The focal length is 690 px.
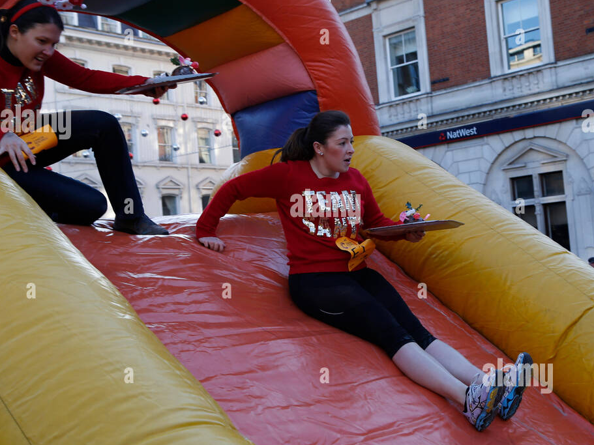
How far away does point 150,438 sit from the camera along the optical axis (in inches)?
71.2

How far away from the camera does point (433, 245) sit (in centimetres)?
391

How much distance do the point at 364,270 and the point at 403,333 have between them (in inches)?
17.3

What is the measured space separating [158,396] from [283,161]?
1847 mm

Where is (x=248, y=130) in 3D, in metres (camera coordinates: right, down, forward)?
(-0.35, -0.66, 5.03)

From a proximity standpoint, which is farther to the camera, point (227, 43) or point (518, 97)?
point (518, 97)

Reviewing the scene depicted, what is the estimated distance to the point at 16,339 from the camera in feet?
6.66

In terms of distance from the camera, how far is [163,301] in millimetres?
3118

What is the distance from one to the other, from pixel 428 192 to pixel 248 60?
64.3 inches

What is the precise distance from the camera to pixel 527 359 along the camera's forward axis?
2.60m

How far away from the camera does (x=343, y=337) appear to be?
314 centimetres

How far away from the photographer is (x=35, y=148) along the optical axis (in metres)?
3.25

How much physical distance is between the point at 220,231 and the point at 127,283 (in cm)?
92

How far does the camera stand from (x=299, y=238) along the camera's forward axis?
11.0 feet

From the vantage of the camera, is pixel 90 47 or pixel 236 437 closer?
pixel 236 437

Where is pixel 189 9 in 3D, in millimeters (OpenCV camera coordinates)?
(-699, -1390, 4587)

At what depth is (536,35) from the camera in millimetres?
14664

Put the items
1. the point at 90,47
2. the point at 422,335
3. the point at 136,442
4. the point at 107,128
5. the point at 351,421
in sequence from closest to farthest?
the point at 136,442, the point at 351,421, the point at 422,335, the point at 107,128, the point at 90,47

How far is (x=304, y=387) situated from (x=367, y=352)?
44 cm

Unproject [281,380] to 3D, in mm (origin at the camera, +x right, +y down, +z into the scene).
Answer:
(-61, 625, 2727)

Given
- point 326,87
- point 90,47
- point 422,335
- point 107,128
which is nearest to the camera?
point 422,335

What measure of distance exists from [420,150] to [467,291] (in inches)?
510

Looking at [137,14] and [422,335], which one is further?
[137,14]
